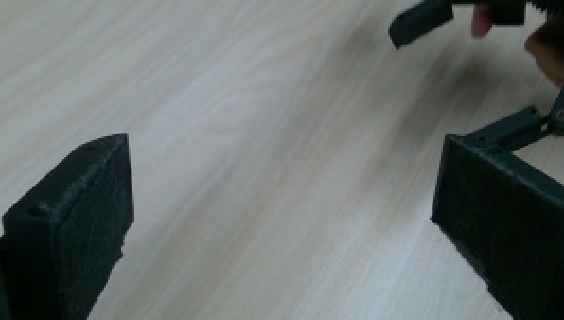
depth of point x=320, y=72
about 302 mm
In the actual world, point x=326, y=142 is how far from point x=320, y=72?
about 57 mm
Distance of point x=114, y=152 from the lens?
about 84 mm
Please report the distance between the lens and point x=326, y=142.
about 279 mm
